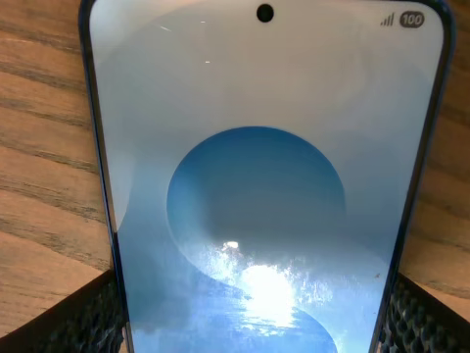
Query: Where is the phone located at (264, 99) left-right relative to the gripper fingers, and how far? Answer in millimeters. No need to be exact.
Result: For the phone located at (264, 99): 3 mm right.
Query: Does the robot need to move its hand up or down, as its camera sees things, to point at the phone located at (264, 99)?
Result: Camera frame says up.
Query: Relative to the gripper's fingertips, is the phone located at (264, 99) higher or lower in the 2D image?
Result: In the 2D image, the phone located at (264, 99) appears higher than the gripper's fingertips.
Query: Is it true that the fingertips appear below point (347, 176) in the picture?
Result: Yes.
